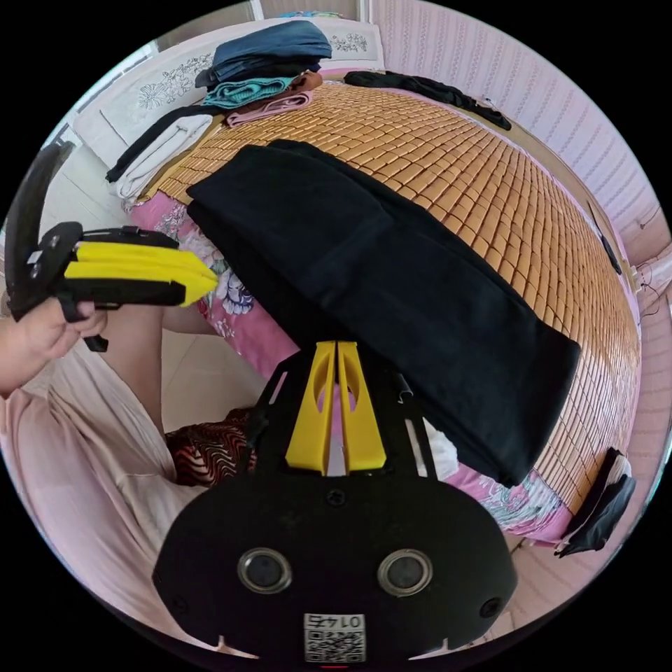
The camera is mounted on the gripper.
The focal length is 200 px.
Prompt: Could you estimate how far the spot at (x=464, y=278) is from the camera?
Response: 177 millimetres

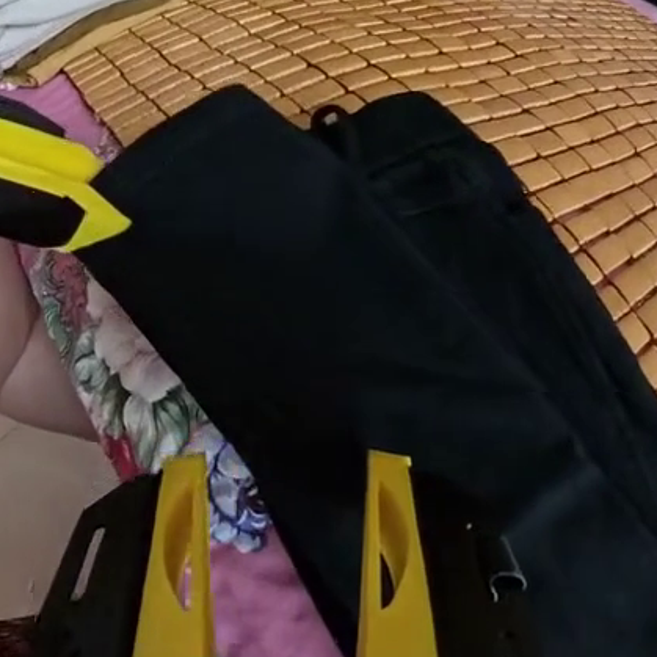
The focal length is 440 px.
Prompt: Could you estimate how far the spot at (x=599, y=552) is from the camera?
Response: 172 millimetres

